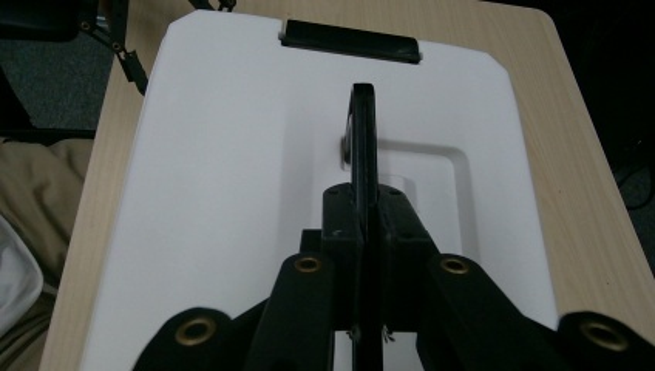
[request] In this image, which is closer: the point at <184, 88> or the point at <601, 187>?
[reply] point at <184, 88>
[request] If you measured from the camera, how much farther would the point at <28, 348> be than the point at <340, 232>, in cm?
[reply] 25.5
[request] Depth estimate for the point at <20, 254>, please. Use cm.
[reply] 34.7
